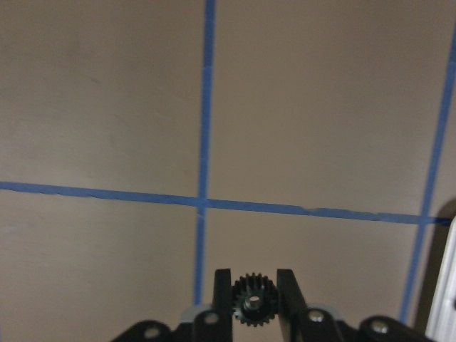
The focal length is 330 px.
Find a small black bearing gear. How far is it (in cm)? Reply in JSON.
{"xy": [254, 291], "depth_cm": 14.1}
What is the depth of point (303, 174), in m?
0.34
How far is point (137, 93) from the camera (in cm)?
32.5
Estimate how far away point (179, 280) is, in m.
0.37
